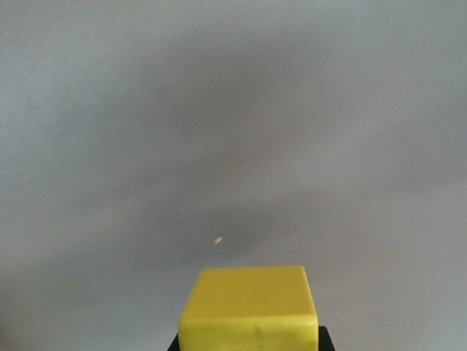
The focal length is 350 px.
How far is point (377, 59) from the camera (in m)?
0.23
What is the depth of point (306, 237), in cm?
30.7
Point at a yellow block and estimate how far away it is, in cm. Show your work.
Position in the image: (250, 321)
Opposite edges: (181, 347), (317, 347)
Size in the image = 317 − 181 = 136 px
Actual size ≈ 4.9 cm
Depth = focal length × actual size / size in the image = 350 × 4.9 / 136 = 12.6 cm
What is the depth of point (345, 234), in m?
0.30
